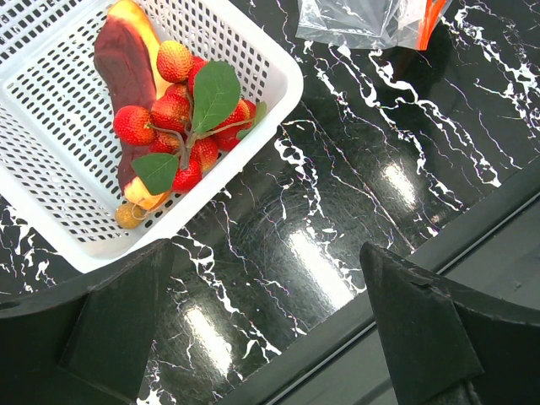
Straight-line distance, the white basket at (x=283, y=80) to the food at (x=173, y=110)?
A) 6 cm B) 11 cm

B) 11 cm

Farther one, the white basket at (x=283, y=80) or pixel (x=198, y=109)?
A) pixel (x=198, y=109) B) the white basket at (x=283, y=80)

B) the white basket at (x=283, y=80)

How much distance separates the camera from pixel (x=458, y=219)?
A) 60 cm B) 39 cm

B) 39 cm

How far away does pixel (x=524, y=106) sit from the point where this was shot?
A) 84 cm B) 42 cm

B) 42 cm

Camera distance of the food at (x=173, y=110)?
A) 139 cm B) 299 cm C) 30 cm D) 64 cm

C) 30 cm

